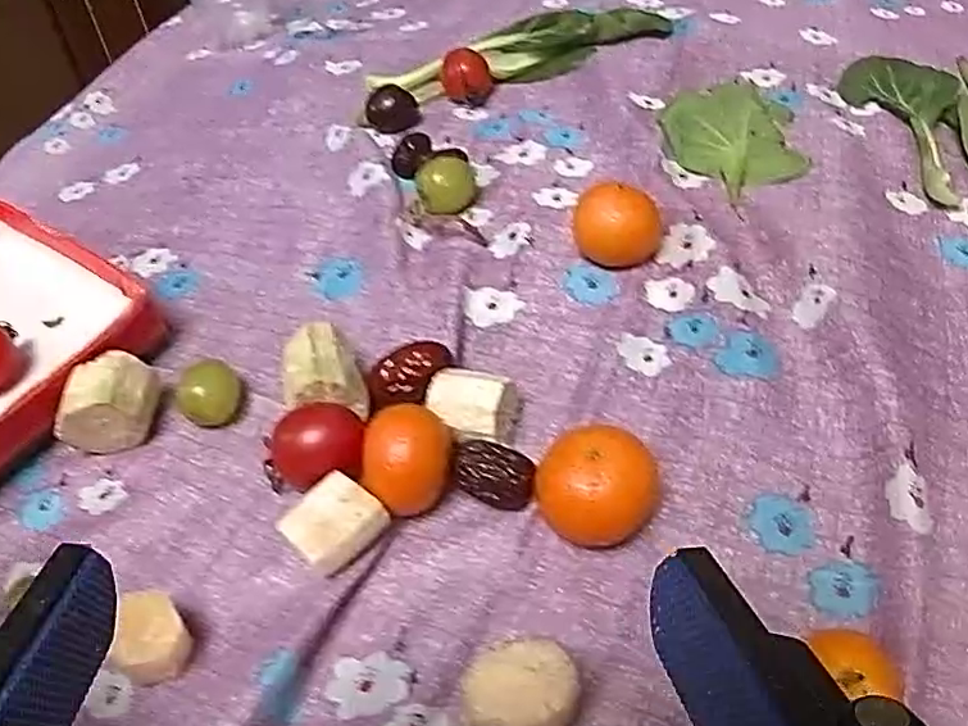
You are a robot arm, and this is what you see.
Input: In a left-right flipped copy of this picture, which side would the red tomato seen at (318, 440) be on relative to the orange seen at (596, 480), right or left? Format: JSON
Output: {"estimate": "right"}
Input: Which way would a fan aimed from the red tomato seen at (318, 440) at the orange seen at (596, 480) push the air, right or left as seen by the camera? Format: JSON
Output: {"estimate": "right"}
